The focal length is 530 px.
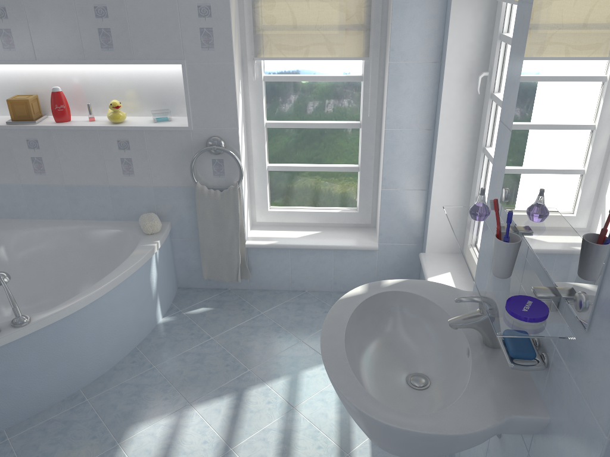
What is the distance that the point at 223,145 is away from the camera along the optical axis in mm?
2798

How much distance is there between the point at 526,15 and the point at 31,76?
2593mm

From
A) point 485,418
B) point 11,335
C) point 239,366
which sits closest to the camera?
point 485,418

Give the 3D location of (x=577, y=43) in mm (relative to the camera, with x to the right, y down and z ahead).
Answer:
(553, -376, 1073)

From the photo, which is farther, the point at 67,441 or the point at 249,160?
the point at 249,160

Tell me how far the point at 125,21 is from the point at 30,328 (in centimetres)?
149

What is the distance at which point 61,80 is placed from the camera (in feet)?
9.53

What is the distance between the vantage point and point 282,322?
291cm

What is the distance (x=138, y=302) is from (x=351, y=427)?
4.05 feet

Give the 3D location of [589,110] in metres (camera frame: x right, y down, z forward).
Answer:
(0.55, -0.23, 1.02)

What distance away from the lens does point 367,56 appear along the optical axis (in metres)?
2.73

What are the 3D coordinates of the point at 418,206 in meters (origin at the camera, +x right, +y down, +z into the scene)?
(0.62, -0.12, 2.90)

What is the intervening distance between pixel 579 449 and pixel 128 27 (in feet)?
8.25

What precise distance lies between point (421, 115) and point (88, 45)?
1.70 meters

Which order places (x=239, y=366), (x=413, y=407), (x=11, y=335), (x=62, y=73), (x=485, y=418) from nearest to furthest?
(x=485, y=418)
(x=413, y=407)
(x=11, y=335)
(x=239, y=366)
(x=62, y=73)

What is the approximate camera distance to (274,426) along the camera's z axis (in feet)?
7.39

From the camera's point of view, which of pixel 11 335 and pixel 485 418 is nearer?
pixel 485 418

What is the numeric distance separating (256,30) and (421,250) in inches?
58.8

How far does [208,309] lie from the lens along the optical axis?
303cm

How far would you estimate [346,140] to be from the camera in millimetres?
2966

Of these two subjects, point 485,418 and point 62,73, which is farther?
point 62,73

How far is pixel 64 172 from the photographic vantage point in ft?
9.65

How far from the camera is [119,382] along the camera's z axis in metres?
2.50
